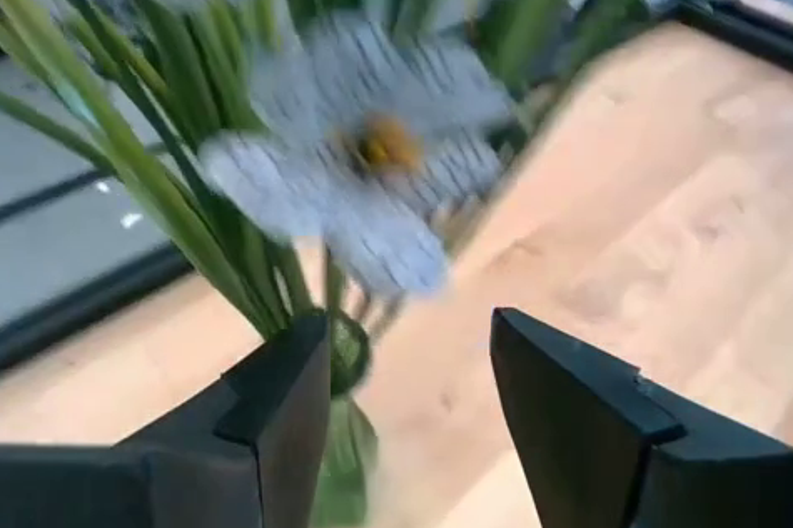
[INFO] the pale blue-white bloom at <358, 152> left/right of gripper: left
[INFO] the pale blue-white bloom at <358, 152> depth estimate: 7 cm
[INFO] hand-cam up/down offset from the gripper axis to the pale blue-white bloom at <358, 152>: up 4 cm
